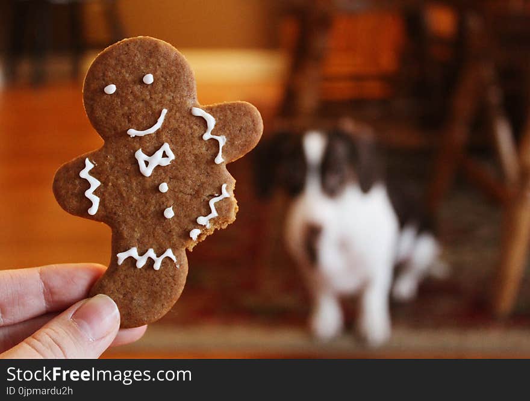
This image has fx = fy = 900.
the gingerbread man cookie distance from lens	322 millimetres
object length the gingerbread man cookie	102 millimetres
